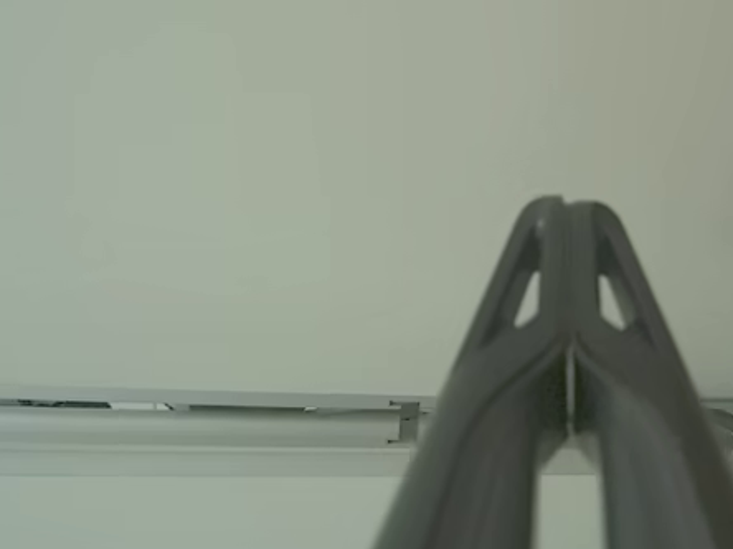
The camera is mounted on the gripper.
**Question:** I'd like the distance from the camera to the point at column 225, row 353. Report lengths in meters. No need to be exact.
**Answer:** 0.88 meters

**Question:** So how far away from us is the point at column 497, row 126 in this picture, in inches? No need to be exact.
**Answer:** 26 inches

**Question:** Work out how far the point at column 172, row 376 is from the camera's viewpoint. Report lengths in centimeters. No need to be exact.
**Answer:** 91 centimeters

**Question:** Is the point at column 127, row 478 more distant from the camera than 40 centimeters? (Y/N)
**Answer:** Y

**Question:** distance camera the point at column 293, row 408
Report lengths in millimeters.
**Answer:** 930 millimeters

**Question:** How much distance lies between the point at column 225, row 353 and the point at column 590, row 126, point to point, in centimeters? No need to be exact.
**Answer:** 44 centimeters

